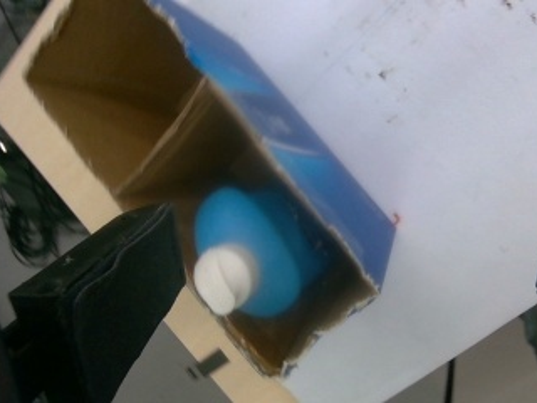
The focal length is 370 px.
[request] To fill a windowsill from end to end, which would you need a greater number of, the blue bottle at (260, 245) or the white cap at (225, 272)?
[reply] the white cap
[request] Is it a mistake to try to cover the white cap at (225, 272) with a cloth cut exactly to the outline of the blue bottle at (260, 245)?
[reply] no
